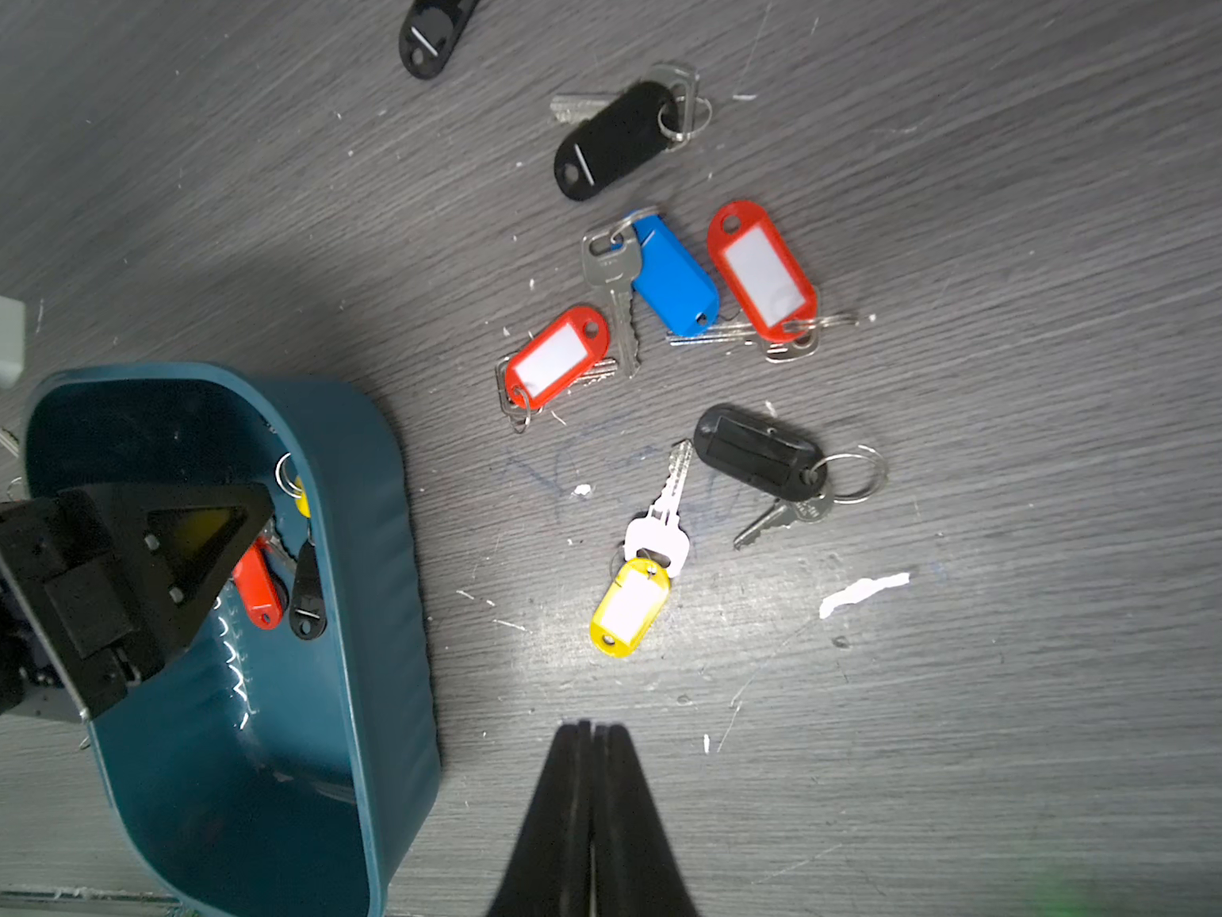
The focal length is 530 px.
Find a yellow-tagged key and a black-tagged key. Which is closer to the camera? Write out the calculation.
Yellow-tagged key: at (633, 604), depth: about 22.4 cm
Black-tagged key: at (744, 446), depth: about 19.8 cm
Depths: 19.8 < 22.4
Closer to the camera: black-tagged key
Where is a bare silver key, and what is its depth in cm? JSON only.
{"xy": [611, 251], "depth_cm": 20.2}
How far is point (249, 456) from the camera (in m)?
0.274
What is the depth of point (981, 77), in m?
0.158
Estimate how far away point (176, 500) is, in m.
0.208
